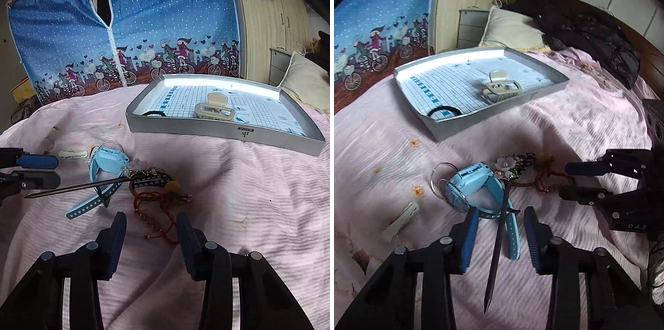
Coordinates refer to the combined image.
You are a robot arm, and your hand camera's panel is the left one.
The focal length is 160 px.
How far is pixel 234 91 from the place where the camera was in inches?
13.66

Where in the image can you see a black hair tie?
(153, 112)

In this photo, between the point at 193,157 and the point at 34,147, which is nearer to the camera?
the point at 193,157

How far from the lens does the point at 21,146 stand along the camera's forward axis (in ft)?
0.942

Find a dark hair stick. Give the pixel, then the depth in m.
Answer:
[77,188], 0.164 m

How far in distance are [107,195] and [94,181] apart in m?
0.037

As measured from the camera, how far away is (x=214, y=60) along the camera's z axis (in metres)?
0.783

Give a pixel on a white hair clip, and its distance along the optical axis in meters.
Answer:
(73, 154), 0.238 meters

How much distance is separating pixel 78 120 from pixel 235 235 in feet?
1.253

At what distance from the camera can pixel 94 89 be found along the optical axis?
89.7cm

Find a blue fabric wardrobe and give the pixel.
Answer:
(128, 38)

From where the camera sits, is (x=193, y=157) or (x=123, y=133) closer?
(x=193, y=157)

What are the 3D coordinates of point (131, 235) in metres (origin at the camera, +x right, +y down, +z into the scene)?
(-0.032, 0.067, 0.137)

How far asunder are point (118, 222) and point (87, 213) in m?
0.089

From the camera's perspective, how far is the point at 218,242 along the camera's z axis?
11.9 cm

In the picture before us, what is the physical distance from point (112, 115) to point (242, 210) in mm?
296

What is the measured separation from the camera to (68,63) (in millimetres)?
726

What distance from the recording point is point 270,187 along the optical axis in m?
0.159

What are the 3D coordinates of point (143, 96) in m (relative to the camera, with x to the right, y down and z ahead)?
(-0.044, -0.147, 0.308)

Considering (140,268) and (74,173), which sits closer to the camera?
(140,268)

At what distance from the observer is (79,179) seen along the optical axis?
205mm

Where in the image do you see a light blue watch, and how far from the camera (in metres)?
[108,159], 0.198 metres

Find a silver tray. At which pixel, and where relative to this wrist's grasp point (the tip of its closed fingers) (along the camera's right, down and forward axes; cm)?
(204,127), offset (6.6, -9.9, 8.5)
